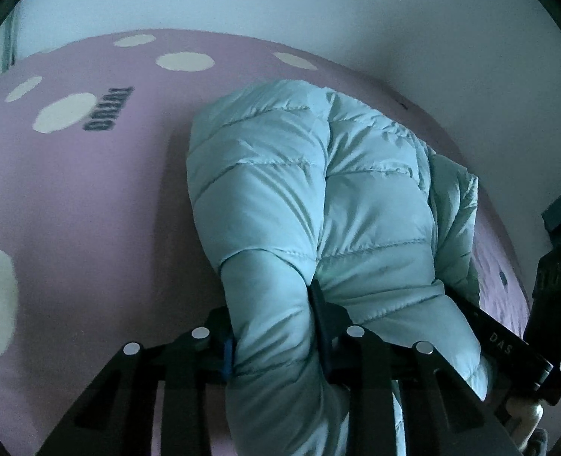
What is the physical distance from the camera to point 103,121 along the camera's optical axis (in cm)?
18.6

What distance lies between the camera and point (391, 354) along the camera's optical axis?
0.07 m

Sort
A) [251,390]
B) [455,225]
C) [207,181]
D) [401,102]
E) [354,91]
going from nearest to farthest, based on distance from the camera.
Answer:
1. [251,390]
2. [207,181]
3. [455,225]
4. [354,91]
5. [401,102]

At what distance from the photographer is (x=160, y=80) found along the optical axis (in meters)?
0.25

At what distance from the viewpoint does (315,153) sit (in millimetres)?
113

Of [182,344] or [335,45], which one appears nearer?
[182,344]

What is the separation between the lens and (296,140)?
0.367ft

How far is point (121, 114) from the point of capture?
0.650 feet

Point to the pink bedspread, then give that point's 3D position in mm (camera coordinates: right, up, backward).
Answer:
[84, 215], at (-154, 11, -135)

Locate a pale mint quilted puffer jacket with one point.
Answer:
(309, 192)

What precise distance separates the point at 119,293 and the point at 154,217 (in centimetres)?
6.3

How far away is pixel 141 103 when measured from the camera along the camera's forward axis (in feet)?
0.71

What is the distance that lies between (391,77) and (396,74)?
25 millimetres

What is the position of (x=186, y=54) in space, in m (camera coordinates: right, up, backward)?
(-0.173, 0.325, -0.318)

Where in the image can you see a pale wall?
(430, 46)

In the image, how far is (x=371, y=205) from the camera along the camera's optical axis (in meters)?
0.12

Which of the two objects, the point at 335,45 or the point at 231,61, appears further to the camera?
the point at 335,45

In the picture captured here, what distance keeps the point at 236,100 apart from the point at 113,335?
169 mm

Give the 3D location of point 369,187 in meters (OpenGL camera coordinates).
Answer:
(0.050, 0.023, -0.124)

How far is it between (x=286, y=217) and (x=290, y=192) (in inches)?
0.49
